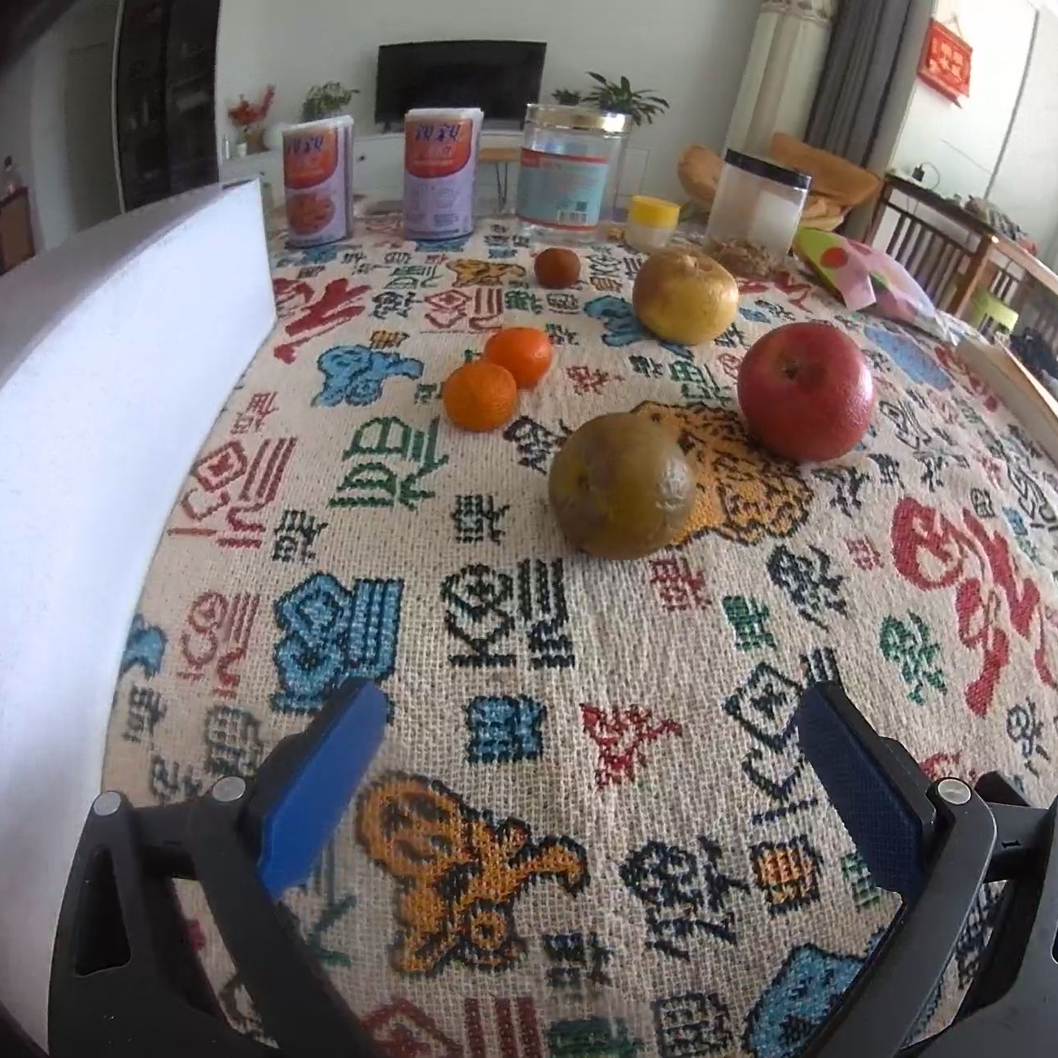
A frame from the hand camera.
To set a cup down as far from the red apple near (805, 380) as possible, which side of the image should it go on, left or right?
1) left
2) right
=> 1
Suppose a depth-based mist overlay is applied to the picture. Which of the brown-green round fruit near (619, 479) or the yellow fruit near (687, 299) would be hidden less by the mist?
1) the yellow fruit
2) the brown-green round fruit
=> 2
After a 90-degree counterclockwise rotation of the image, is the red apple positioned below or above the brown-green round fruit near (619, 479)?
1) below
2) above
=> 2
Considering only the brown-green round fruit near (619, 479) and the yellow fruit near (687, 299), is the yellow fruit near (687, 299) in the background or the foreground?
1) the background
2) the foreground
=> 1
